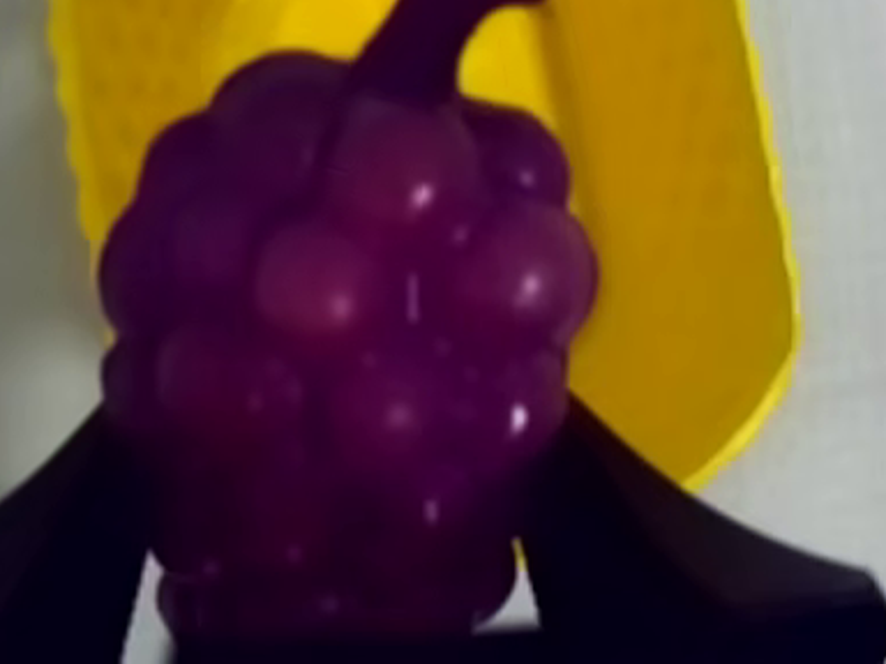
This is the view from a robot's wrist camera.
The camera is 35.0 cm above the table.
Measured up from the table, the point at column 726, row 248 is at 8.9 cm.
